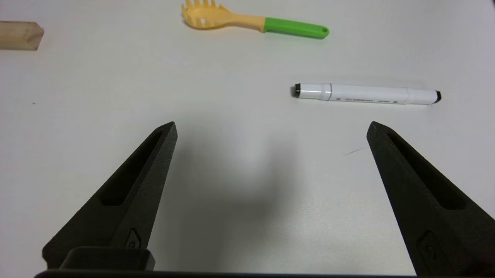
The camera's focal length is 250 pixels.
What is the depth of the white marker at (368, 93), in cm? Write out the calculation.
True size ≈ 15.7 cm
Edge pixels: (293, 90), (441, 97)
Size in pixels = √((441 - 293)² + (97 - 90)²) = 148 px
Depth = focal length × true size / size in pixels = 250 × 15.7 / 148 = 26.5 cm
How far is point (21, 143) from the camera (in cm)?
25.0
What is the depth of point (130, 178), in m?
0.085
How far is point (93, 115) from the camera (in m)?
0.263
